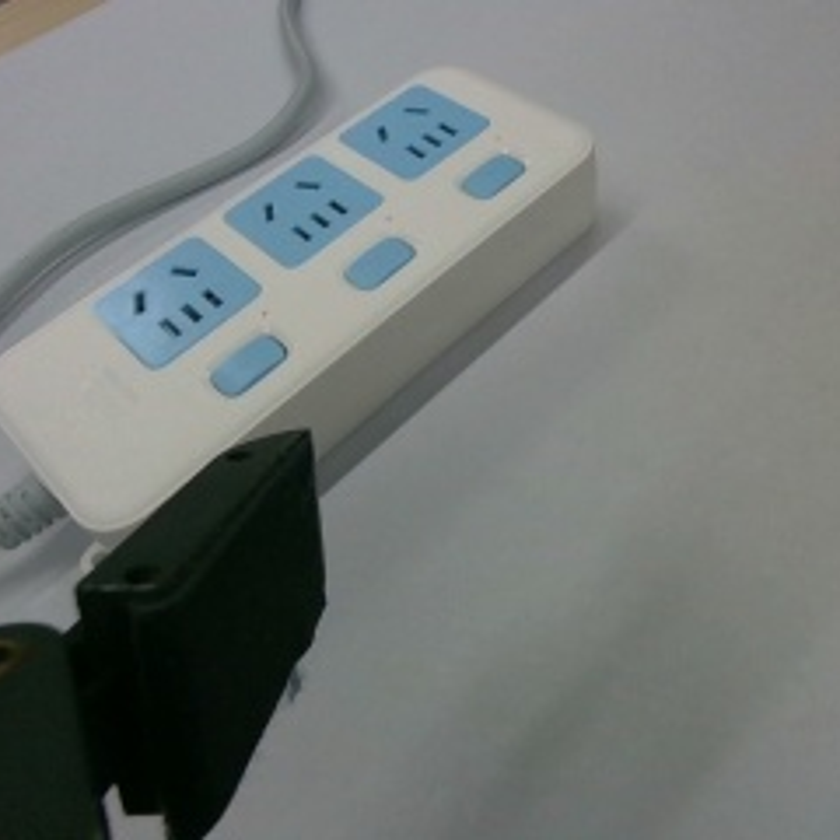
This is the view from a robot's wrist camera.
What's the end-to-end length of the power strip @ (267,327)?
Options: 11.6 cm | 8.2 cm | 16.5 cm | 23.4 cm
16.5 cm
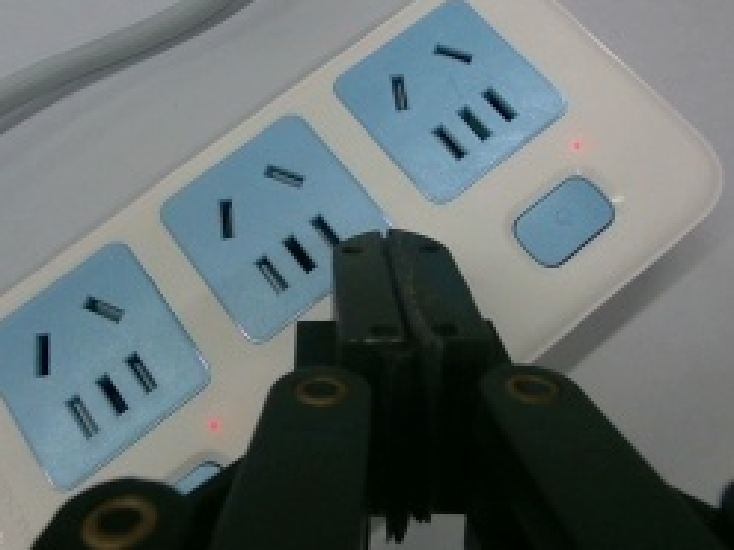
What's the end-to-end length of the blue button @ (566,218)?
1.8 cm
